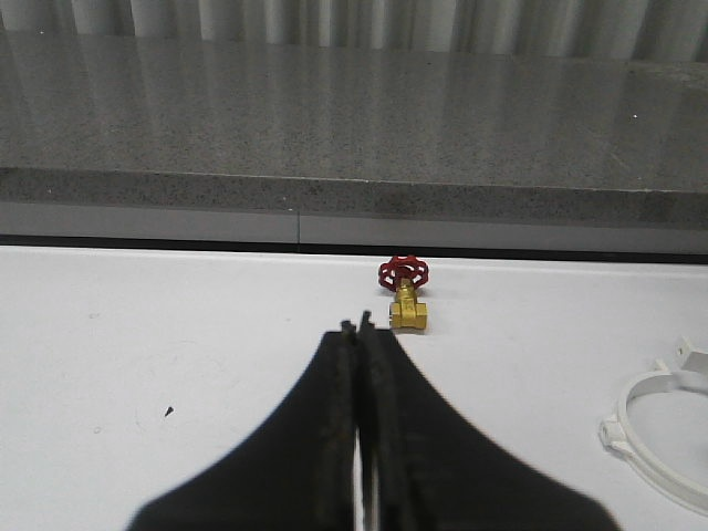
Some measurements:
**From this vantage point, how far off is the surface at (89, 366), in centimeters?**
Looks like 46.3 cm.

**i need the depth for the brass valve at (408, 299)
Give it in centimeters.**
Close to 52.2 cm.

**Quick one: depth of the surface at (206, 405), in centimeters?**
Roughly 43.2 cm.

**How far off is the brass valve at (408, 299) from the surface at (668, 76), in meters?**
My estimate is 0.838 m.

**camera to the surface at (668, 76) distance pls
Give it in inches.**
It's roughly 41.0 in from the lens.

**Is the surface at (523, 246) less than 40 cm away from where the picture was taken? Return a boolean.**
false

